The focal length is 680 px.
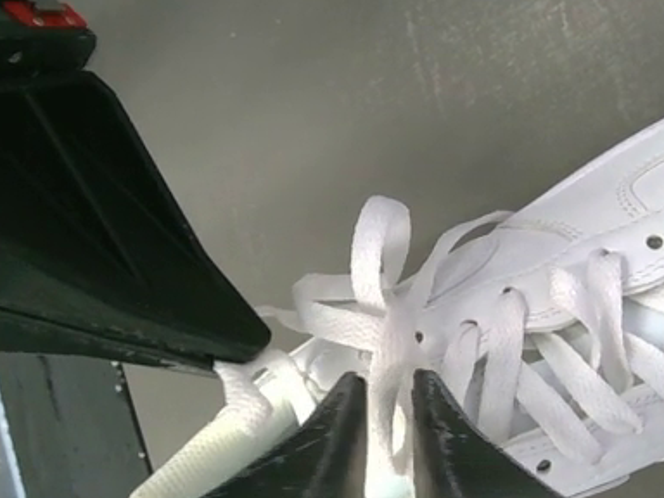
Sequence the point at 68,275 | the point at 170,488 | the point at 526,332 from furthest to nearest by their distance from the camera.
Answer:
the point at 170,488
the point at 526,332
the point at 68,275

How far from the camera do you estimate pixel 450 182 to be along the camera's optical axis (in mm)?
276

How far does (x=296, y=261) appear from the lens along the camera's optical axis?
323mm

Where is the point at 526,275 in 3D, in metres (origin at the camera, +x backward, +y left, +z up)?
(-0.174, -0.051, -0.007)

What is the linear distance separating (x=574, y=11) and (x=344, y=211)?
0.411 ft

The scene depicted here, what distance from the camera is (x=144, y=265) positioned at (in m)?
0.163

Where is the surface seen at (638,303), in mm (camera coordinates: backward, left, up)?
(-160, -76, -13)

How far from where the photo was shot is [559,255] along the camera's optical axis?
175mm

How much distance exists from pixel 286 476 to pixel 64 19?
125 mm

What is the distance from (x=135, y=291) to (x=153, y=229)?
0.075ft

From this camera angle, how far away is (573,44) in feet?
0.812

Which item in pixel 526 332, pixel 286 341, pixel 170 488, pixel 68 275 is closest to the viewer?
pixel 68 275

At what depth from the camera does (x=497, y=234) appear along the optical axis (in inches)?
8.11

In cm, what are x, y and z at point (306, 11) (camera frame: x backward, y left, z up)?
(-32.1, 1.1, 10.9)

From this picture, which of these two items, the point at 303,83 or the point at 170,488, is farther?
the point at 303,83

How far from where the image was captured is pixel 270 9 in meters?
0.334

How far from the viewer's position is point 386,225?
165mm

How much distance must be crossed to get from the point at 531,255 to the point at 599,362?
1.58 inches

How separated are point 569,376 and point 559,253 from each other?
3.6cm

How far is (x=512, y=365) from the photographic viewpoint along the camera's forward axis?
0.525ft

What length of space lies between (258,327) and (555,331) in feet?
0.249

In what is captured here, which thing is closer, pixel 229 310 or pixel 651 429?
pixel 651 429

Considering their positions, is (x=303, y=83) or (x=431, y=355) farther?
(x=303, y=83)
